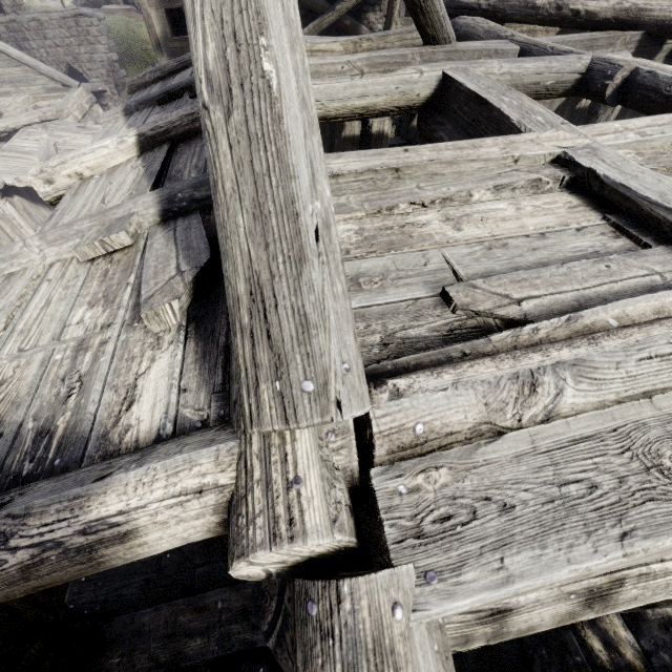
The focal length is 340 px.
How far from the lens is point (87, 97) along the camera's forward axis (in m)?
16.5

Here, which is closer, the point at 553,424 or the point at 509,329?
the point at 553,424

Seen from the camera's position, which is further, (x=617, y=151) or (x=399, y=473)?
(x=617, y=151)

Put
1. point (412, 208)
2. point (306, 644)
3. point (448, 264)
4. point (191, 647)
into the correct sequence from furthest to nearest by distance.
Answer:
point (191, 647)
point (412, 208)
point (448, 264)
point (306, 644)

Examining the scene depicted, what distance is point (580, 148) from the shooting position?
8.74 feet

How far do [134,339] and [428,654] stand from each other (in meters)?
1.87

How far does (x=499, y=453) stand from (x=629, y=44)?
8.42 metres

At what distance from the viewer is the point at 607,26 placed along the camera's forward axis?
19.4 ft

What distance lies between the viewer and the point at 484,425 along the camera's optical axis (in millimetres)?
1154

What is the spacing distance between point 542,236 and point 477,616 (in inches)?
81.4

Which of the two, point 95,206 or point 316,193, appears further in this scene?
point 95,206

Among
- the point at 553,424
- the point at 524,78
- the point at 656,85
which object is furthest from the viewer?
the point at 524,78

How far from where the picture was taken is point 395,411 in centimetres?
116

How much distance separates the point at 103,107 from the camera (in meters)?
23.7

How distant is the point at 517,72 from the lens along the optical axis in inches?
167

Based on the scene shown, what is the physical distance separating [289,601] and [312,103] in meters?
2.09

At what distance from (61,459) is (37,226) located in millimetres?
3031

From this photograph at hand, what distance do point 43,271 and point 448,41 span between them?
6443 mm

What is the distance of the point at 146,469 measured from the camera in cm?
119

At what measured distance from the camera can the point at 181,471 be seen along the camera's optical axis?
117 cm

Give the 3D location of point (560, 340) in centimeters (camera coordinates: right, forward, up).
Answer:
(93, 140, -2)

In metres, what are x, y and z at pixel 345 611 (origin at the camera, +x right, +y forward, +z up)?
(0.03, 0.85, -0.69)

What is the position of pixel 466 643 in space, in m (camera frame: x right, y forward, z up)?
(0.46, 1.19, -1.09)
